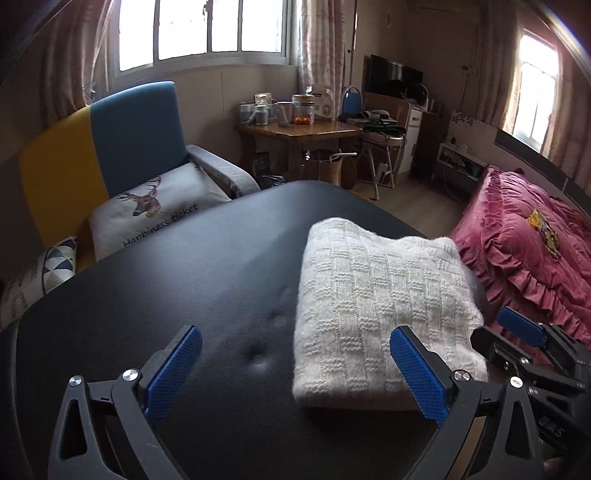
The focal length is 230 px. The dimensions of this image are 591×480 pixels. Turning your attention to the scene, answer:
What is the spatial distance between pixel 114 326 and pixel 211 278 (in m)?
0.179

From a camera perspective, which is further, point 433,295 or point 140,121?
point 140,121

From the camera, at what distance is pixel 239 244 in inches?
15.03

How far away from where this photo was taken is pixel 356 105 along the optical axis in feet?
4.596

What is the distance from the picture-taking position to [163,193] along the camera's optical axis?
0.640m

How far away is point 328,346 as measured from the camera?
0.167 meters

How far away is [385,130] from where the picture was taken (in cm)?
128.3

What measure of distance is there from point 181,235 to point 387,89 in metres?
2.301

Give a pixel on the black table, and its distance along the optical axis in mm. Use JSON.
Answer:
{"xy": [184, 281], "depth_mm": 319}

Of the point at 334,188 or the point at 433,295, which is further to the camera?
the point at 334,188

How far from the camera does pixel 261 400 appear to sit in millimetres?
205

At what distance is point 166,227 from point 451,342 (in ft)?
1.656

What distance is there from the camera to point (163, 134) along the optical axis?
2.253 ft

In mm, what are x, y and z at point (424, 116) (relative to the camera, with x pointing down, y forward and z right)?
(-1459, 1727, 1327)

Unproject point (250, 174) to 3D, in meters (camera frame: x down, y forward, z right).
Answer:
(-0.501, 1.289, -0.274)

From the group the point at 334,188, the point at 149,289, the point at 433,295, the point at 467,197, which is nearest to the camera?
the point at 433,295

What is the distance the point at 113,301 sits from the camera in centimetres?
27.6
